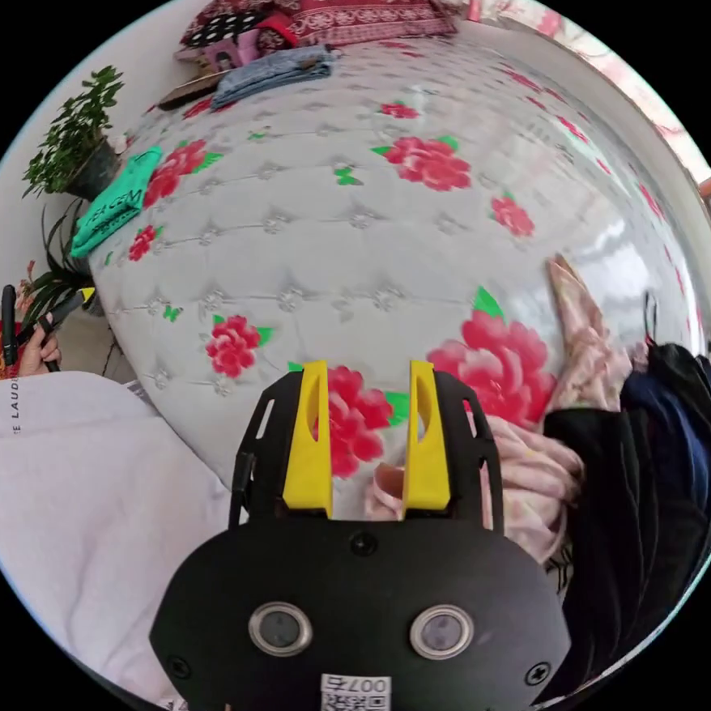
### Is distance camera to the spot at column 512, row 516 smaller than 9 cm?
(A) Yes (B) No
(B)

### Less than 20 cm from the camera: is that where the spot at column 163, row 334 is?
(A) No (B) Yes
(A)

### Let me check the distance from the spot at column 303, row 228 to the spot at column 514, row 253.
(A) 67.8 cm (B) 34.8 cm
(B)

